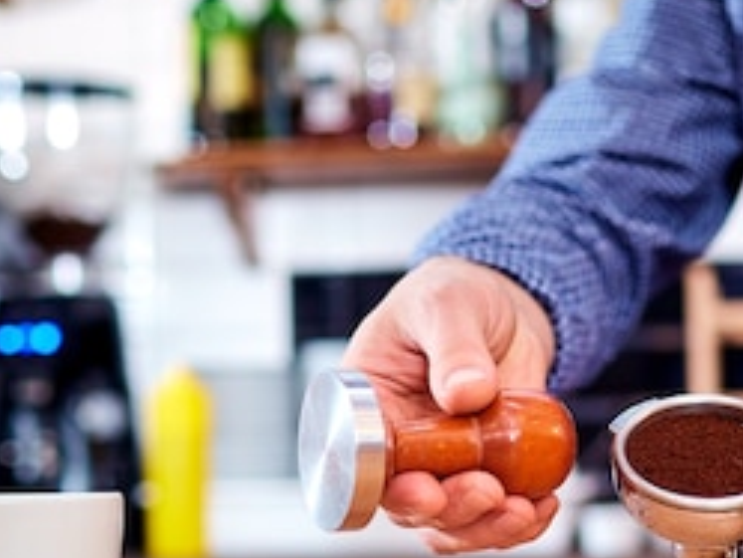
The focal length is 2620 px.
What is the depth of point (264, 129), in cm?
322.9
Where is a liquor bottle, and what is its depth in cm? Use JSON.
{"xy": [464, 49], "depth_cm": 319.9}
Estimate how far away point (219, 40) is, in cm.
324.3
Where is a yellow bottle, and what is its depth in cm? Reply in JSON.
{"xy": [177, 469], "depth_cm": 304.7}
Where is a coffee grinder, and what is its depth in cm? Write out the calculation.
Location: (55, 287)
Opposite edges: (55, 79), (55, 484)
Apparent size = 484 - 79 = 405 px
Physical size ≈ 48.7 cm
Distance = focal length * physical size / apparent size = 2620 * 48.7 / 405 = 315.0 cm
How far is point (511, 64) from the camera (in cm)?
317.3
